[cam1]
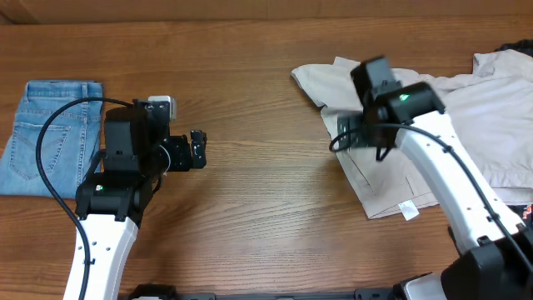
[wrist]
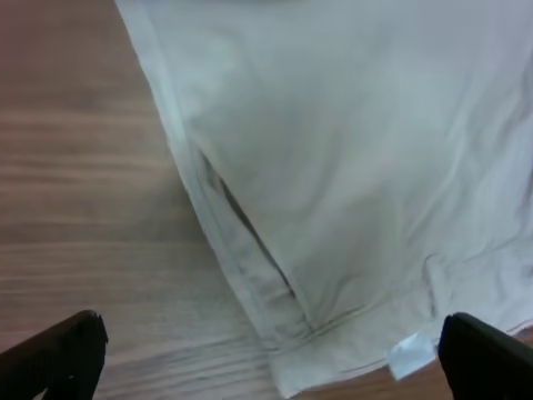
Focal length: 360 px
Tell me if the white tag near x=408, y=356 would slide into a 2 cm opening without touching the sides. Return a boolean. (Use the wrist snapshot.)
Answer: false
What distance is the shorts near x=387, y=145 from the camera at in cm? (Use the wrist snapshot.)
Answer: 24.3 cm
